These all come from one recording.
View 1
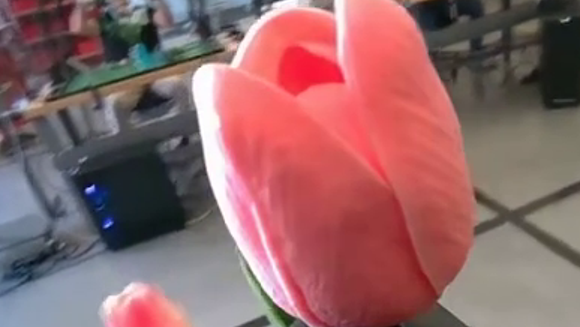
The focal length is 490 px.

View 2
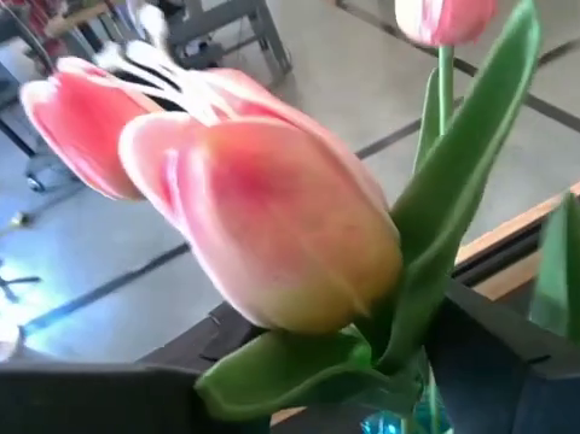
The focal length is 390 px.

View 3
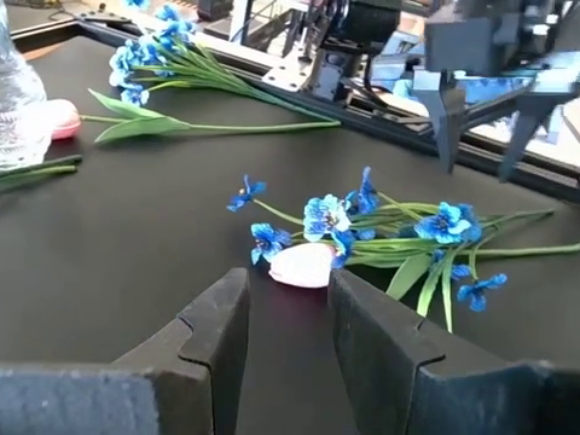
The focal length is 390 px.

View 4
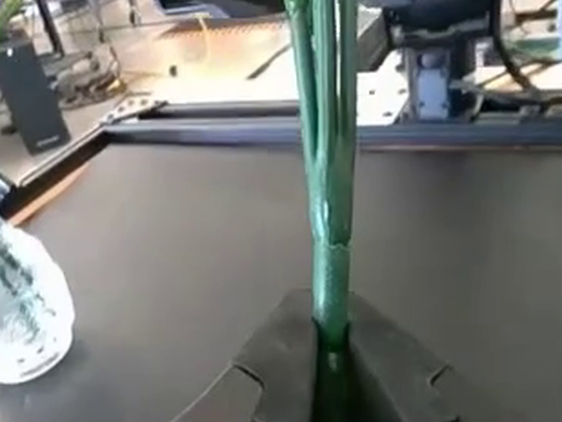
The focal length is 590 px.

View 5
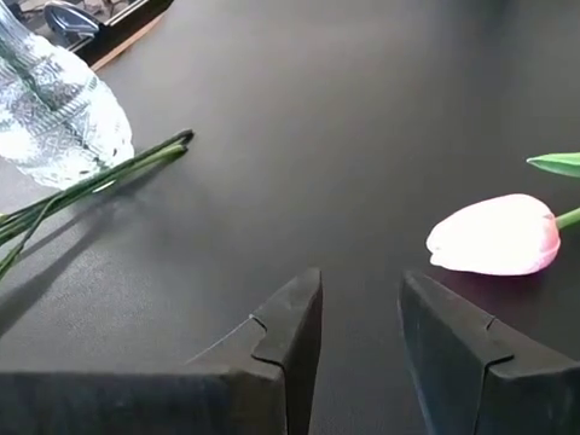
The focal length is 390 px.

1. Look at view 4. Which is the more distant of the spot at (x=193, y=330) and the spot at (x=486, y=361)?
The spot at (x=193, y=330) is the farther one.
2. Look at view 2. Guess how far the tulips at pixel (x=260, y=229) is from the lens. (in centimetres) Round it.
7 cm or so.
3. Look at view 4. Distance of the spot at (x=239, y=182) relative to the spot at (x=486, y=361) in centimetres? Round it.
About 28 cm.
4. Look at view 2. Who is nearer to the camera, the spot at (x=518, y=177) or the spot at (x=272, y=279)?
The spot at (x=272, y=279) is the nearer one.
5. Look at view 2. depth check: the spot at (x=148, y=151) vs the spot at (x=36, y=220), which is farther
The spot at (x=36, y=220) is further away.
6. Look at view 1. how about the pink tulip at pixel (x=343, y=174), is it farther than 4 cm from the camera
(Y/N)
Y
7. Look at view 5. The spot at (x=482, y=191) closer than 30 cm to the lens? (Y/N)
Y
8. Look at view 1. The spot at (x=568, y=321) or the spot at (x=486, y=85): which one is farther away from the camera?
The spot at (x=486, y=85), by depth.
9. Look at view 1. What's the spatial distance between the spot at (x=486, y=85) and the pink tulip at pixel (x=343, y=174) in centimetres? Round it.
Around 440 cm, point to point.
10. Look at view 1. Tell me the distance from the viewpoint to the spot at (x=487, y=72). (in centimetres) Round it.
Approximately 430 cm.
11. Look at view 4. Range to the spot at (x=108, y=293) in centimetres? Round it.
That's 41 cm.
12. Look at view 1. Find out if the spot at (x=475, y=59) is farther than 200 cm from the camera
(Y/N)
Y
